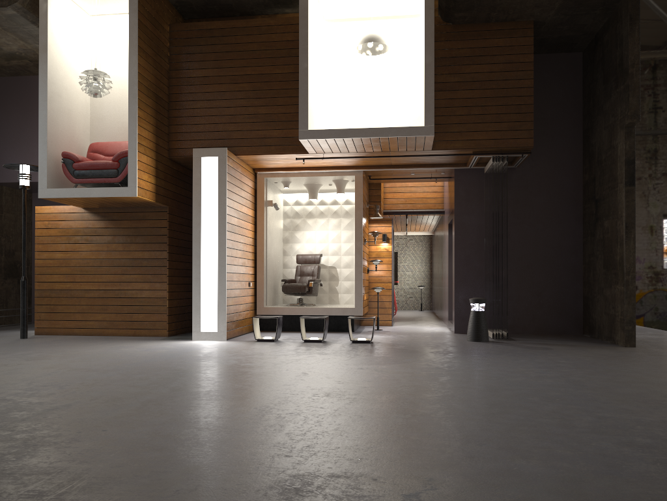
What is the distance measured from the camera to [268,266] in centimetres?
1129

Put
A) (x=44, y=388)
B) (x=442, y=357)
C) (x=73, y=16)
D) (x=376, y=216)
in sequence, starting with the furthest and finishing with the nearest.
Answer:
(x=376, y=216) → (x=73, y=16) → (x=442, y=357) → (x=44, y=388)

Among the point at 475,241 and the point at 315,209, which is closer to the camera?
the point at 475,241

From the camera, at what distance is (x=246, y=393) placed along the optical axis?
15.8 ft

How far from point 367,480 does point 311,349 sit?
17.3 feet

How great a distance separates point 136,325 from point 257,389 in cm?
564

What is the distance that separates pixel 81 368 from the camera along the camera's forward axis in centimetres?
622

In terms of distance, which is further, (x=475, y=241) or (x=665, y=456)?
(x=475, y=241)

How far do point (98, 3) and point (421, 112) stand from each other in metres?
5.74

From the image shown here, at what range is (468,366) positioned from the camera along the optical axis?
21.0ft

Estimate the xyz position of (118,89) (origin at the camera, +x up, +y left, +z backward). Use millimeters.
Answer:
(3289, 3739, -10019)

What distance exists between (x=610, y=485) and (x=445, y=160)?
318 inches

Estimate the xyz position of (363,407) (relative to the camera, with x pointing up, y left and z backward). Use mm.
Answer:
(-948, -220, -4278)

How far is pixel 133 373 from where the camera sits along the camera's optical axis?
5.87 meters

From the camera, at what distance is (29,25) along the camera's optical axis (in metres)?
9.34

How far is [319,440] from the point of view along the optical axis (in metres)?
3.37

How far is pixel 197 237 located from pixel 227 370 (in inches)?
149

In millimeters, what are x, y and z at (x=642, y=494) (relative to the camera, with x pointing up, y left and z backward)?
(-937, -1346, -2512)

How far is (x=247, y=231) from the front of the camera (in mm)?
10459

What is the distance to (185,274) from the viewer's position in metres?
10.6

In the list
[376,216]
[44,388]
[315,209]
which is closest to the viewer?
[44,388]

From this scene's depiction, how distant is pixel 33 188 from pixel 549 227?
34.6ft

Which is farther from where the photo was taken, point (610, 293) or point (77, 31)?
point (77, 31)
